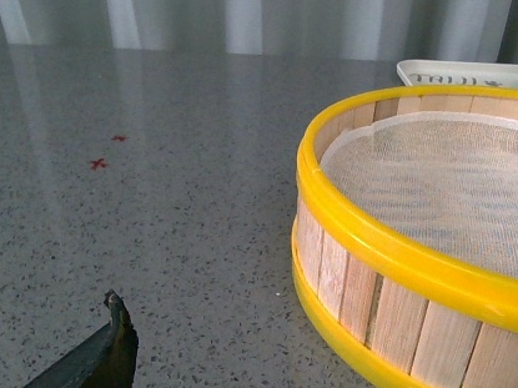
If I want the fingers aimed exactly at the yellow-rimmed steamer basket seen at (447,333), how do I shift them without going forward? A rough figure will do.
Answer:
Right by 0.04 meters, down by 0.04 meters.
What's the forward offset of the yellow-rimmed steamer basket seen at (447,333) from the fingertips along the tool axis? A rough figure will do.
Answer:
0.05 meters.
